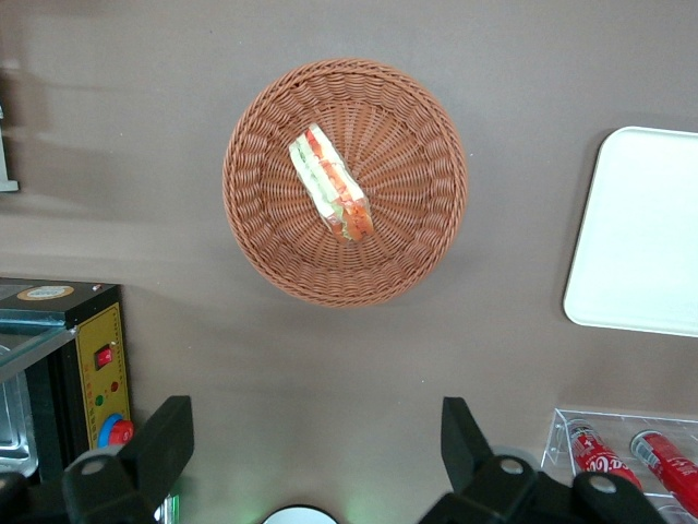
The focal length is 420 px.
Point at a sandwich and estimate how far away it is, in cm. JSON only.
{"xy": [331, 183], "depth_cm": 45.7}
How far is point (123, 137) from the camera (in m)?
0.555
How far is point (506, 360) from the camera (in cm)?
61.5
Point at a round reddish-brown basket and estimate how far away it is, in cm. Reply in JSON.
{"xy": [262, 251], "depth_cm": 54.2}
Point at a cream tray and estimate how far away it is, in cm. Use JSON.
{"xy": [642, 229], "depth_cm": 55.8}
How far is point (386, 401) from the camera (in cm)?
63.8
